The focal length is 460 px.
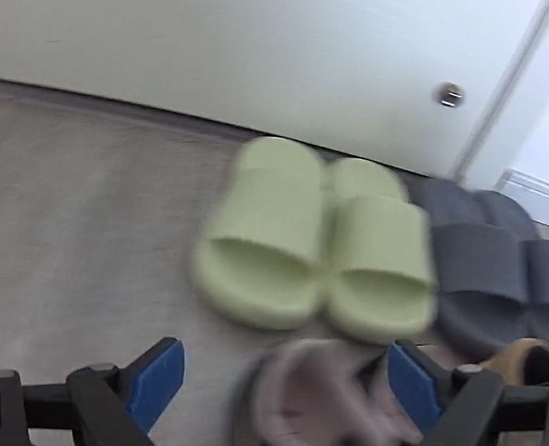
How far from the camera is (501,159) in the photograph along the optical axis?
601mm

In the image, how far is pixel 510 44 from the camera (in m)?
0.491

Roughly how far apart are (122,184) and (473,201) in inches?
17.55

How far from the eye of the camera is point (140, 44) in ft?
1.709

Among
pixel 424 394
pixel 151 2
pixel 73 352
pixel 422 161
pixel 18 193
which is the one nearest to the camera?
pixel 424 394

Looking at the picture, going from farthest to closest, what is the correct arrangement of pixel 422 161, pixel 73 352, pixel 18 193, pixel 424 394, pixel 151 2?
pixel 422 161
pixel 151 2
pixel 18 193
pixel 73 352
pixel 424 394

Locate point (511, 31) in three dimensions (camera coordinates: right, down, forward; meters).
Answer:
(0.290, -0.239, 0.480)

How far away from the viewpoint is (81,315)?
343 mm

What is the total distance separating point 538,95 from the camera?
52.8 centimetres

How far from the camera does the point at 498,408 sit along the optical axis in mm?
81

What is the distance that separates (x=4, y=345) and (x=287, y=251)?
0.247 metres

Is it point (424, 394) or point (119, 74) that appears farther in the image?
point (119, 74)

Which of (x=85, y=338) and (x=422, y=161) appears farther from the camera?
(x=422, y=161)

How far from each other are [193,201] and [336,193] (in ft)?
0.501

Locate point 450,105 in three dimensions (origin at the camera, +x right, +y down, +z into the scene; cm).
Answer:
(22.9, -15.4, 55.8)

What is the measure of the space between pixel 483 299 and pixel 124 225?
0.364 m

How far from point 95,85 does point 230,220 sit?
314 mm

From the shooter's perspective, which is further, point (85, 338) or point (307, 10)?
point (307, 10)

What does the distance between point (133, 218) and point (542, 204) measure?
60.1 centimetres

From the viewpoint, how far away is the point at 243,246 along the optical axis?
40.0 centimetres

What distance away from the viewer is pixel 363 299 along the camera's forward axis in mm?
396

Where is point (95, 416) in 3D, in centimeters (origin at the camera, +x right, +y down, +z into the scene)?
(-3.3, 3.5, 7.4)

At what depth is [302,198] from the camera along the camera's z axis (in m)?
0.419
